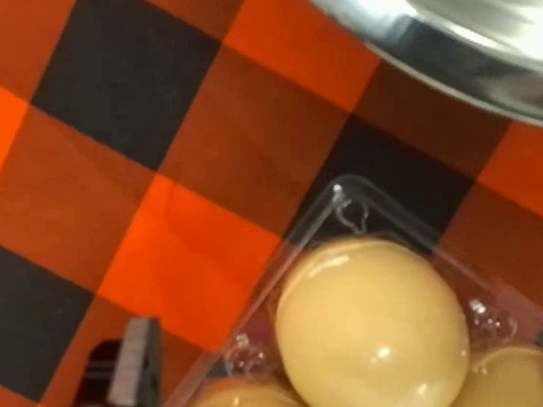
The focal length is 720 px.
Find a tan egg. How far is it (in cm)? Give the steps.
Pixel: (370, 315)
Endpoints: (282, 358), (464, 316)
Size in pixels = sqrt((464 - 282)^2 + (358 - 316)^2) = 187 px
Physical size: about 4.3 cm
Distance = focal length * physical size / size in pixels = 720 * 4.3 / 187 = 16.6 cm
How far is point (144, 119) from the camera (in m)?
0.203
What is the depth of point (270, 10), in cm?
19.6
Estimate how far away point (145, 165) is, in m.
0.206
